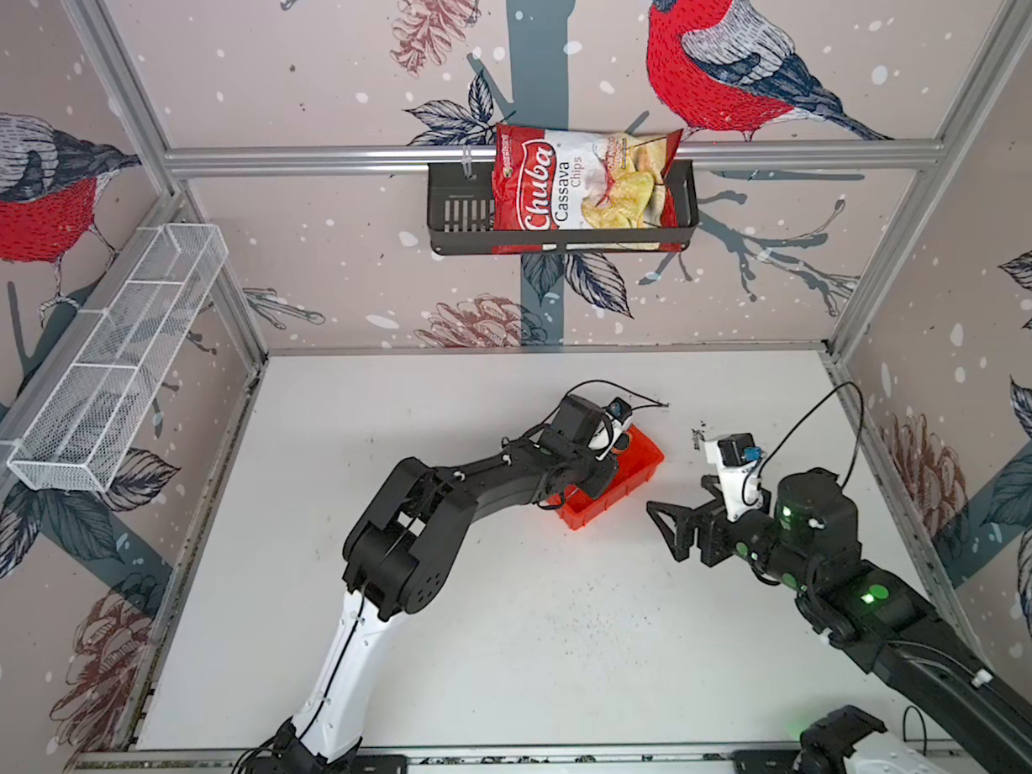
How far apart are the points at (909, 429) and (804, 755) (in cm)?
63.6
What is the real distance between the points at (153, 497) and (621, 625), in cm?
73.9
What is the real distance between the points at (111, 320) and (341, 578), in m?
0.483
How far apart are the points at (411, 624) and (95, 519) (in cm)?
45.1
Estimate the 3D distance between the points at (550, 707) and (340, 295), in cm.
80.4
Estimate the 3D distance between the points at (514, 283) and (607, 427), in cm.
43.2
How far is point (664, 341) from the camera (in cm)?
127.6
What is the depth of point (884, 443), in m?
1.139
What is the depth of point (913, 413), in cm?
104.8
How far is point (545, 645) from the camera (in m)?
0.864
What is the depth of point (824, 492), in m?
0.585
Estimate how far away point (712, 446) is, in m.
0.685
